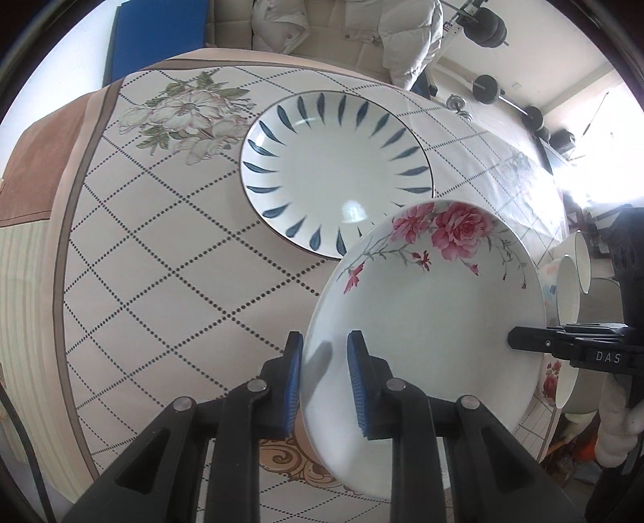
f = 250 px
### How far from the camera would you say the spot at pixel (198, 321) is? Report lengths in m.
0.186 meters

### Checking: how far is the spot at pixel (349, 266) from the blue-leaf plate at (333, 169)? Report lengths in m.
0.146 meters

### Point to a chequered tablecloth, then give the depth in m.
(160, 250), 0.184 meters

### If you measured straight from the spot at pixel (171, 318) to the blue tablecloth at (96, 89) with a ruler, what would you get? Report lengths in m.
no blue tablecloth in this image

